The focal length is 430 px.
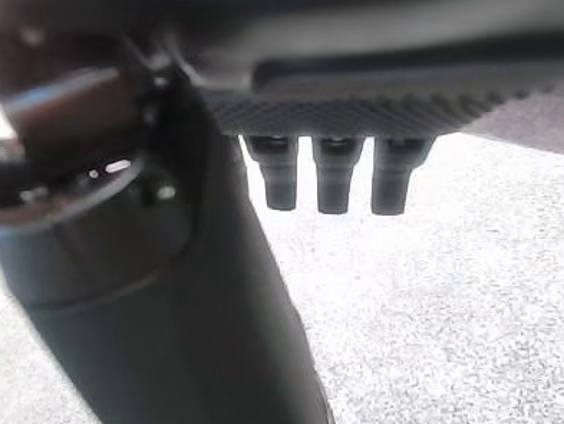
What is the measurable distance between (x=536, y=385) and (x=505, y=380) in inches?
0.99

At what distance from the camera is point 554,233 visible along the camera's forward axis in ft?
1.59

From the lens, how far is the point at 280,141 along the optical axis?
0.394ft

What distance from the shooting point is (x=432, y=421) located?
394 millimetres

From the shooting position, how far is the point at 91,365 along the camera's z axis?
0.06m

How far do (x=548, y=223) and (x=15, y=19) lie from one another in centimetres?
56.6

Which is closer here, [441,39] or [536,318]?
[441,39]

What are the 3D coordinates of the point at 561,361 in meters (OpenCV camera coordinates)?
(0.263, 0.140, 0.387)

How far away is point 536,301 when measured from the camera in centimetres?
43.8

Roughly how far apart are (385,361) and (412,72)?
1.466ft

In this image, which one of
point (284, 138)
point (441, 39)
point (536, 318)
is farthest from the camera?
point (536, 318)

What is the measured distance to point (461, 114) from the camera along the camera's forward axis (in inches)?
2.83

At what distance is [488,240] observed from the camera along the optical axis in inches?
20.25

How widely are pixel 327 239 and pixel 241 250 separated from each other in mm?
564

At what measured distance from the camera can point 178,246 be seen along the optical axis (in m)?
0.06

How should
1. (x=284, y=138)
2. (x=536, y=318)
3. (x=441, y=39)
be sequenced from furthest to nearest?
(x=536, y=318), (x=284, y=138), (x=441, y=39)

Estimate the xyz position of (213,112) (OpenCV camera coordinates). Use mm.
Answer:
(-10, -15, 69)

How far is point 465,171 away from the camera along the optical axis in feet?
2.01

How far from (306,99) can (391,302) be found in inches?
18.77

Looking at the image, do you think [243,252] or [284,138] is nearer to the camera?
[243,252]

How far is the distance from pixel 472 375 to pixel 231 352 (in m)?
0.42

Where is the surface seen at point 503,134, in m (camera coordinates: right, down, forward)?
(0.329, -0.114, 0.637)

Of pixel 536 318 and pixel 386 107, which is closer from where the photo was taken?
pixel 386 107
